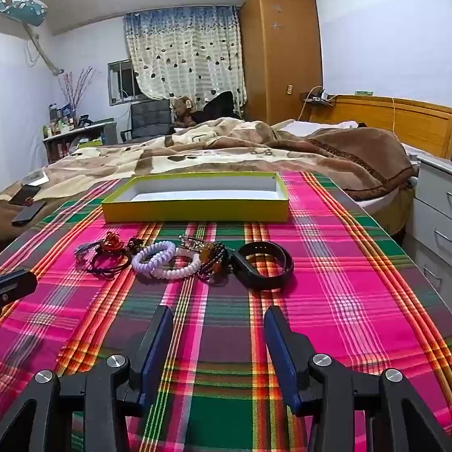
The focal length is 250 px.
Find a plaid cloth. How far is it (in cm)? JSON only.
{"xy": [219, 424], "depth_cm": 12.0}
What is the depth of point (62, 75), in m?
1.970
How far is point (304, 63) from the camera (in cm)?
168.3
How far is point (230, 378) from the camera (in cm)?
14.8
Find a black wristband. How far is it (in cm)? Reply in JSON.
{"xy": [244, 271], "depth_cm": 23.1}
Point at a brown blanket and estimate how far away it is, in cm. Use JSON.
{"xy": [366, 161], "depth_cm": 80.2}
